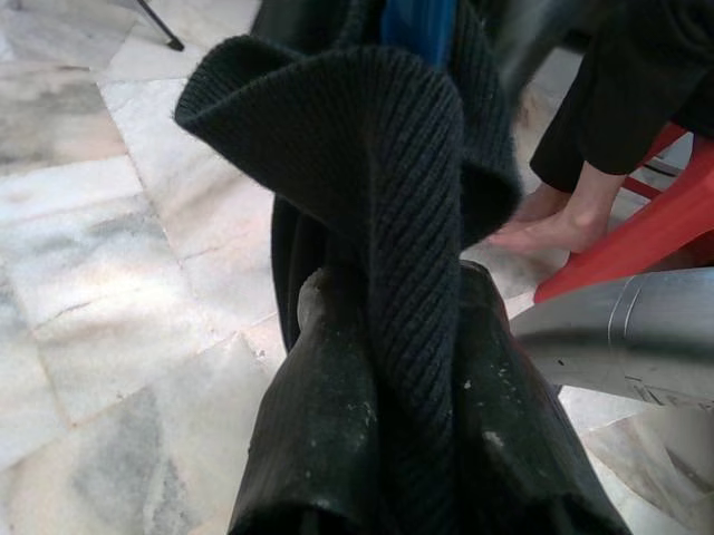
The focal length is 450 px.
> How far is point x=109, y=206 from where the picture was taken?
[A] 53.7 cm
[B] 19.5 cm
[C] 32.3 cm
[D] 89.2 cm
[D]
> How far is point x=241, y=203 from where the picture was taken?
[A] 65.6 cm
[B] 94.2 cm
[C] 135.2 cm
[B]
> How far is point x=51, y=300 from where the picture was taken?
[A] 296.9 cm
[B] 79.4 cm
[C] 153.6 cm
[B]
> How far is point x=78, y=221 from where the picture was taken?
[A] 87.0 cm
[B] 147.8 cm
[A]
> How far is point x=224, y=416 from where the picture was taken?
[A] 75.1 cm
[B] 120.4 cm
[A]
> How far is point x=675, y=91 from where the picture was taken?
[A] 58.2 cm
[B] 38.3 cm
[A]
